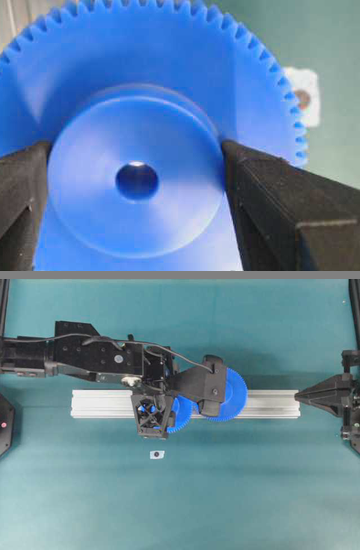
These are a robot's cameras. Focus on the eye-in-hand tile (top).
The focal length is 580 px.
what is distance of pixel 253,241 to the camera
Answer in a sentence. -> The picture puts pixel 253,241 at a depth of 13.7 cm.
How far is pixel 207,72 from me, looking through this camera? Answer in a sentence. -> In this image, the depth of pixel 207,72 is roughly 16.5 cm.
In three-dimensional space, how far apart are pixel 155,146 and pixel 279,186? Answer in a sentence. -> As the crow flies, pixel 155,146 to pixel 279,186 is 4.4 cm.
